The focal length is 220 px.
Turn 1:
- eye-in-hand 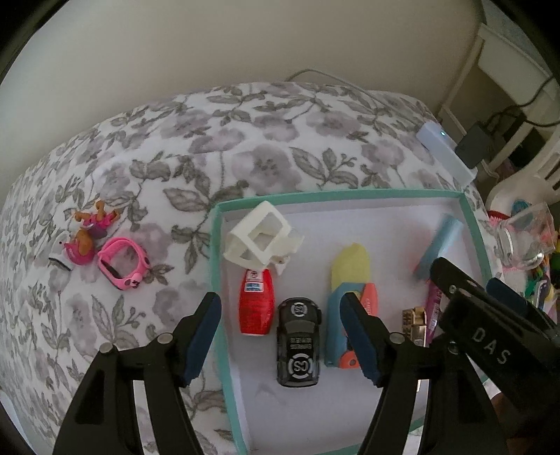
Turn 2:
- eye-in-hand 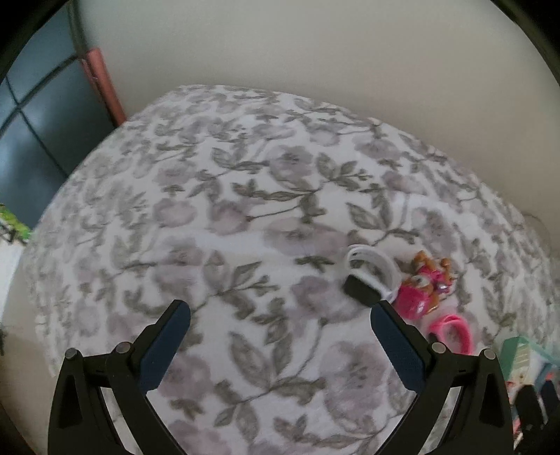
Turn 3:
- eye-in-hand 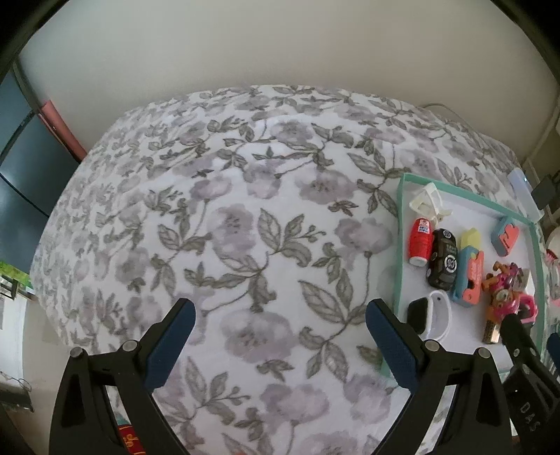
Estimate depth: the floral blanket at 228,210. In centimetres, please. 27.2 cm
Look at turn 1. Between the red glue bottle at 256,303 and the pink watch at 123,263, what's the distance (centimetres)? 15.4 cm
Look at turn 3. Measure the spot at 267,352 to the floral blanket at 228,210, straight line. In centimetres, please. 17.9 cm
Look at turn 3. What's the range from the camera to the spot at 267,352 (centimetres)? 19.5 cm
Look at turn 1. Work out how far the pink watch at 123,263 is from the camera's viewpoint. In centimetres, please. 18.6 cm
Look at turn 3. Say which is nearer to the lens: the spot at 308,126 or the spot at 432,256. the spot at 432,256
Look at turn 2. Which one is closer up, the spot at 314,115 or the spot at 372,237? the spot at 372,237
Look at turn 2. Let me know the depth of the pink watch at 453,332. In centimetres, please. 15.7 cm
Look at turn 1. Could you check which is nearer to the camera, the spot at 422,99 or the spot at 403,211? the spot at 403,211
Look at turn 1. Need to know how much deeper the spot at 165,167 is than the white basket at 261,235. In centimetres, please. 5.6 cm
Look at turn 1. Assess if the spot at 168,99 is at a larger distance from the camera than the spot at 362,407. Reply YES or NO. YES
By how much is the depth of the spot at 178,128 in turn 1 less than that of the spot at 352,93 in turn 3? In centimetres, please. 10.7 cm
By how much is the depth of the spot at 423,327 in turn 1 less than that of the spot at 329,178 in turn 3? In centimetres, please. 12.5 cm
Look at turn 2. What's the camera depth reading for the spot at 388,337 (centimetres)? 8.4 cm
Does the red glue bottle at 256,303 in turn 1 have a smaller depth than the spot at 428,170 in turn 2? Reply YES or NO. YES
